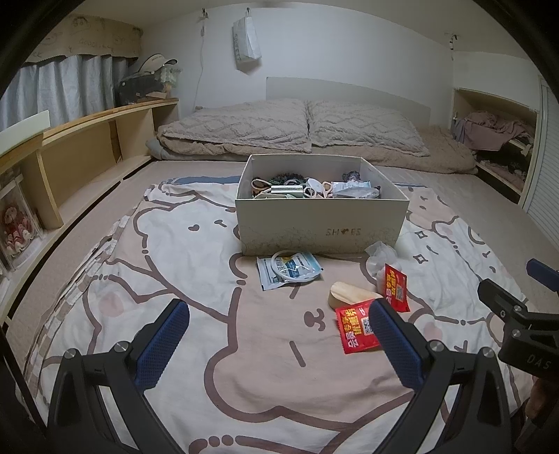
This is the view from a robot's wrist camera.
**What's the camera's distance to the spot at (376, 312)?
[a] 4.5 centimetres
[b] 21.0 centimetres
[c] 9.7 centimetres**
c

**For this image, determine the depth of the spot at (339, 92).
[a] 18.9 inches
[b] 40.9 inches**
b

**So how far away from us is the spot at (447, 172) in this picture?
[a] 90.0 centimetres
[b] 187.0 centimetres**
a

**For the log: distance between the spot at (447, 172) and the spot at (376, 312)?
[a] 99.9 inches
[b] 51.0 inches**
b

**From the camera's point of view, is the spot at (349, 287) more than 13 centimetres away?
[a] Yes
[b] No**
a

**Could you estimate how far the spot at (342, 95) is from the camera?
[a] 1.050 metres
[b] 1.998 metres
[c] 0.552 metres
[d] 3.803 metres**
a

